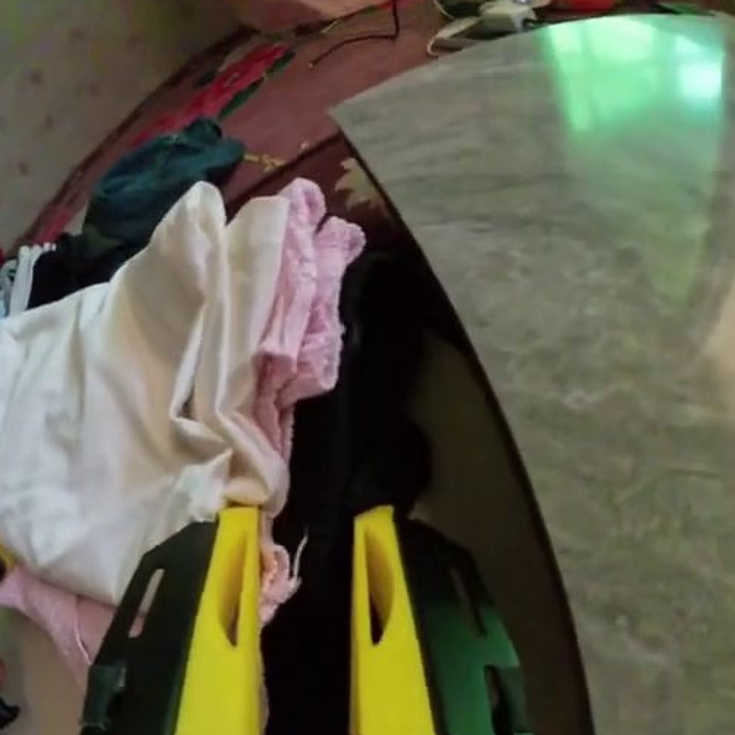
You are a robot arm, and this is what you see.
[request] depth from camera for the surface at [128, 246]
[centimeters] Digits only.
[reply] 50
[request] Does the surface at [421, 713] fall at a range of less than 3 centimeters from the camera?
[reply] no
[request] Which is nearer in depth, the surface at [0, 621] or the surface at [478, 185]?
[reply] surface at [478, 185]
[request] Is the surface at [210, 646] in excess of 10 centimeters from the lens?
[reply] no
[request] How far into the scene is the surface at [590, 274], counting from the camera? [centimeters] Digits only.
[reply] 16
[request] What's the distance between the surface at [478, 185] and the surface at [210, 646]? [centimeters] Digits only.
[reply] 22
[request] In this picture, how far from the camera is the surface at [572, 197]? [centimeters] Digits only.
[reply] 18
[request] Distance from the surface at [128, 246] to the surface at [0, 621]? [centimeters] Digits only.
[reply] 50
